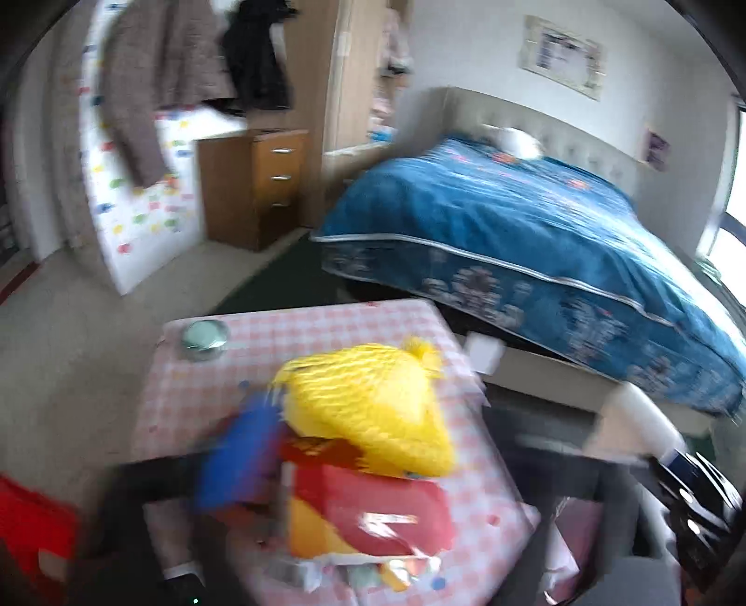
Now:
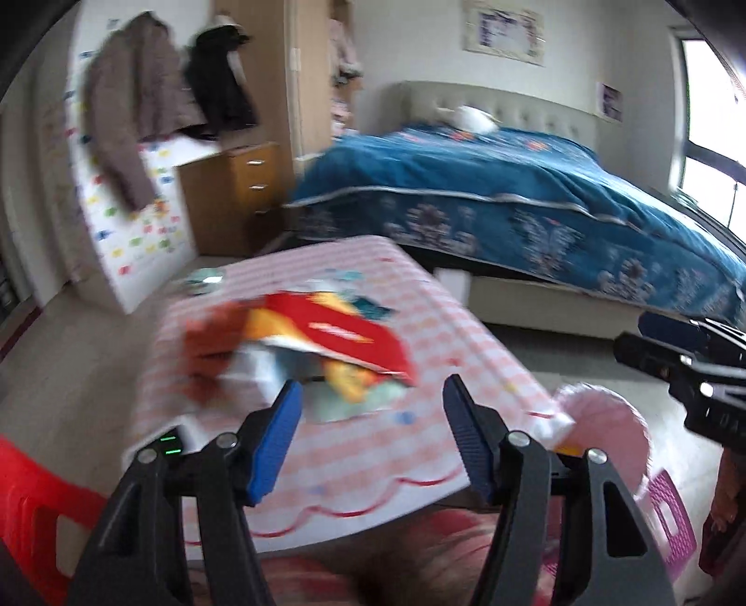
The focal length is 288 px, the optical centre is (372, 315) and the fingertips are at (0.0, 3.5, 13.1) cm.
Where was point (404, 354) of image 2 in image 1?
[447, 517]
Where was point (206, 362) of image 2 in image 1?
[222, 510]
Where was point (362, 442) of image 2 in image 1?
[392, 604]
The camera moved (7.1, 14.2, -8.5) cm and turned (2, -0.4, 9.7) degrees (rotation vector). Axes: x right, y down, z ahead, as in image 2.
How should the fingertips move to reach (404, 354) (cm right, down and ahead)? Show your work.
Match in image 1: (447, 517)
Lens distortion: too large to triangulate
Estimated depth ≈ 29.6 cm
Right of the camera = (x - centre x) * depth / focal length = (404 - 372) * 29.6 / 288 = 3.3 cm
Down from the camera = (y - centre y) * depth / focal length = (354 - 315) * 29.6 / 288 = 4.0 cm
Offset = (right, down, depth) - fingertips = (3.3, 4.0, 29.6) - (0.0, 3.5, 13.1) = (3.3, 0.5, 16.5) cm
If I closed now, would that point be between the fingertips? no
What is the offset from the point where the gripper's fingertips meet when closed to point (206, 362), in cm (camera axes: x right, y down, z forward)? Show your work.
Match in image 1: (222, 510)
Lens distortion: too large to triangulate
Estimated depth ≈ 26.0 cm
Right of the camera ≈ -17.2 cm
Down from the camera ≈ 4.9 cm
Offset = (right, down, depth) - fingertips = (-17.2, 4.9, 26.0) - (0.0, 3.5, 13.1) = (-17.2, 1.4, 12.9) cm
If I closed now, would that point be between the fingertips? no
